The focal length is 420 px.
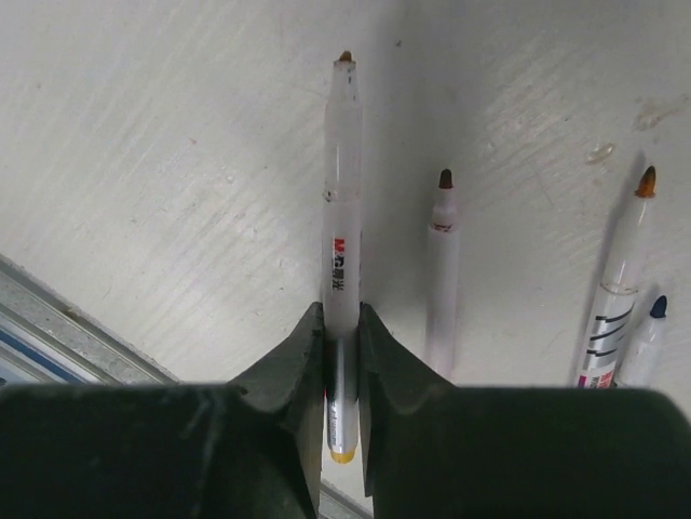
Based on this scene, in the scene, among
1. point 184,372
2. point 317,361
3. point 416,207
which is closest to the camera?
point 317,361

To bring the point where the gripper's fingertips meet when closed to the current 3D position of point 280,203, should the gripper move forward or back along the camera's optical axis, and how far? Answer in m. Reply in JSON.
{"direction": "back", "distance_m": 0.019}

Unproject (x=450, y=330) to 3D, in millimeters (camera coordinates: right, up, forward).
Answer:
(35, -23, 143)

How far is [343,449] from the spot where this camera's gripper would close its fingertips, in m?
0.045

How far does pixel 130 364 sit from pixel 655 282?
21.7 cm

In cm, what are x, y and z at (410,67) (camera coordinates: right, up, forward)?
(1.5, 4.7, 10.1)

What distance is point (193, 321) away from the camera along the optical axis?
17.1 cm

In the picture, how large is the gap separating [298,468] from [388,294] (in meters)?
0.088

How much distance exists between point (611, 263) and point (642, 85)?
0.047 meters

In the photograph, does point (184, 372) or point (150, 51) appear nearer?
point (150, 51)

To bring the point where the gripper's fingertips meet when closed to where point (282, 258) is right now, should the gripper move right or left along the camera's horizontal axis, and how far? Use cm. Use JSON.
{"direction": "left", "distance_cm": 2.1}

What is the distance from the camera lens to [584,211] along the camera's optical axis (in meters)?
0.114

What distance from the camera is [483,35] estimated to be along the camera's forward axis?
0.310ft

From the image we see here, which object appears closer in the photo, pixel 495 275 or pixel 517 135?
pixel 517 135

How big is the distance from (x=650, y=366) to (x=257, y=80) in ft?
0.498

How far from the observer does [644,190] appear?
4.06 inches

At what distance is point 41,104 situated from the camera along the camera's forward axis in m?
0.124

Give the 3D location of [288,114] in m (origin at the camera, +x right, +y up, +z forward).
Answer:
(-0.016, 0.040, 0.113)

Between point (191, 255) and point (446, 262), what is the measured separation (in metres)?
0.088

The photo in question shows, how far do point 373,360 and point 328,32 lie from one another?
7.7 centimetres

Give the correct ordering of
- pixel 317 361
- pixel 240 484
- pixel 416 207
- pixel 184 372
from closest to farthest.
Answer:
1. pixel 240 484
2. pixel 317 361
3. pixel 416 207
4. pixel 184 372

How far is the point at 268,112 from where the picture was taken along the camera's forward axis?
0.374 feet

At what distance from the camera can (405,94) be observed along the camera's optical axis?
0.105m

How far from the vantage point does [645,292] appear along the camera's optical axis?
0.413ft

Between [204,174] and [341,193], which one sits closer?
[341,193]

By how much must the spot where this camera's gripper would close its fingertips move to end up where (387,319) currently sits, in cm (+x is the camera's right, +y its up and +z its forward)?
(1.6, -0.3, 0.2)

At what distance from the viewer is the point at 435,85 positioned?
102mm
